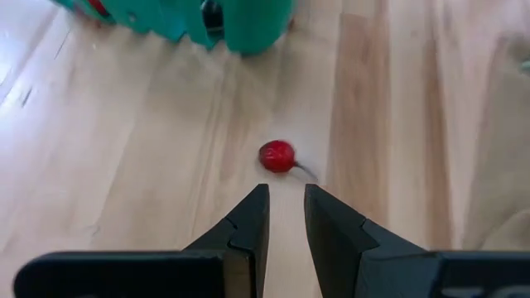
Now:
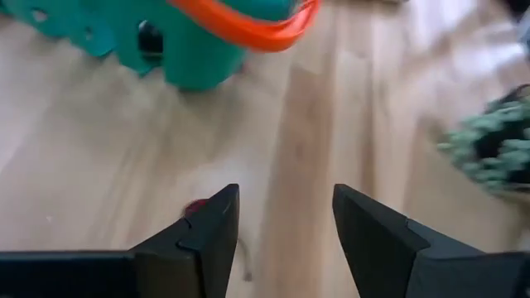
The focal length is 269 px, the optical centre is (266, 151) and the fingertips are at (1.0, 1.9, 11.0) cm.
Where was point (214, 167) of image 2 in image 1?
[279, 119]
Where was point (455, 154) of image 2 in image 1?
out of view
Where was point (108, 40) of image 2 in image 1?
[181, 25]
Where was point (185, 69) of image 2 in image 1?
[242, 34]
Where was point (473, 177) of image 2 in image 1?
out of view
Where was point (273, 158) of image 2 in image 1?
[332, 106]
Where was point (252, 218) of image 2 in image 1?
[319, 159]
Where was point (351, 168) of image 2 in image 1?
[415, 106]
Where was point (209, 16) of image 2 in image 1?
out of view
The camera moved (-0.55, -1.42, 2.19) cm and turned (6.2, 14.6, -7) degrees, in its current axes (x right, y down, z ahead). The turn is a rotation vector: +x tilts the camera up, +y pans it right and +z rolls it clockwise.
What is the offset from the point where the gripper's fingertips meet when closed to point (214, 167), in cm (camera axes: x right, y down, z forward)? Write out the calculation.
Match in image 1: (279, 119)
Lens distortion: small
With the camera's turn undone = (279, 119) rotated by (-6.2, -14.6, 7) degrees = (212, 146)
Parallax in y = 146 − 167 = -21 px
Pixels from centre = 146 − 151 = -5 px
Depth = (focal length × move down − pixels from centre × move ahead) / parallax = (269 × (-1.42) − (-5) × 2.19) / (-21) = (-381.98 − (-10.95)) / (-21) = -371.03 / (-21) = 17.7 cm
Right of the camera = (x − centre x) × depth / focal length = (214 − 266) × 17.7 / 269 = -3.4 cm
Down from the camera = (y − centre y) × depth / focal length = (167 − 151) × 17.7 / 269 = 1.1 cm
From the fingertips = (right, down, depth) − fingertips = (-3.4, 1.1, 17.7) − (1.0, 1.9, 11.0) = (-4.4, -0.8, 6.7) cm
Is that point where the fingertips would close? no
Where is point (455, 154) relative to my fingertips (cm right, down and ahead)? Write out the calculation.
Match in image 1: out of view, so can't triangulate
Depth by eye ≈ 24.0 cm
Right of the camera ≈ 17.1 cm
Down from the camera ≈ 0.2 cm
From the fingertips = (right, down, depth) − fingertips = (17.1, 0.2, 24.0) − (1.0, 1.9, 11.0) = (16.1, -1.7, 13.0) cm
Is that point where the fingertips would close? no
